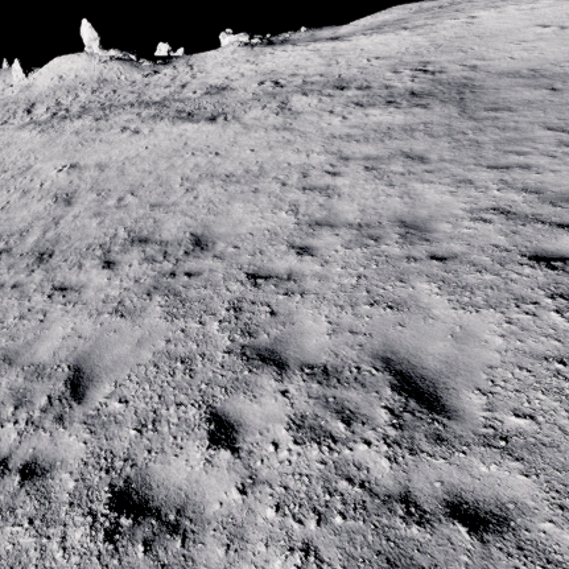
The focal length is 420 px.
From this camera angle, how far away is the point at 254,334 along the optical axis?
18.0ft

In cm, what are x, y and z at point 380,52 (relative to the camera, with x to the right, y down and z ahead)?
(536, -1278, 2528)

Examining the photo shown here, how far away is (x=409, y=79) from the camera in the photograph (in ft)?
60.4

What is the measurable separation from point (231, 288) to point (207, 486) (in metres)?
3.66

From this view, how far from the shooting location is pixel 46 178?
1651 centimetres

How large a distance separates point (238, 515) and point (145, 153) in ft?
51.7

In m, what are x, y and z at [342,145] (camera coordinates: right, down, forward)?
(1.68, -3.96, 12.87)

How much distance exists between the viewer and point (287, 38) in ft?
148

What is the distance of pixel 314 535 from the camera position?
2.95m

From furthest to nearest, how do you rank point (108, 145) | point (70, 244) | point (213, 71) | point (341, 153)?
point (213, 71), point (108, 145), point (341, 153), point (70, 244)

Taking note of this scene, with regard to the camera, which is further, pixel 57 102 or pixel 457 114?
pixel 57 102

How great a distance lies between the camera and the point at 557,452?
10.5 feet

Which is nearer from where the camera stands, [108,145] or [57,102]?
[108,145]

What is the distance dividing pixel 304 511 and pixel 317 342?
87.4 inches

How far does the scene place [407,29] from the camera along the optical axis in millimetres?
30699

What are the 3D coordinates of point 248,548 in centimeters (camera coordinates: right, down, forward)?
(-27, 197, 295)

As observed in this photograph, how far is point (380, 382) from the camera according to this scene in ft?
14.0

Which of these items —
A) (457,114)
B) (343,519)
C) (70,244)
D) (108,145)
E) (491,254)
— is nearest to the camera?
(343,519)

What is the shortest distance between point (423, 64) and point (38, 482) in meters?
22.2

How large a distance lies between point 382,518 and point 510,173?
795cm

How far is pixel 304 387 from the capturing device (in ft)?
14.5

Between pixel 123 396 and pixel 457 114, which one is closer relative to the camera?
pixel 123 396

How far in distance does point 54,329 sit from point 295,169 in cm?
758
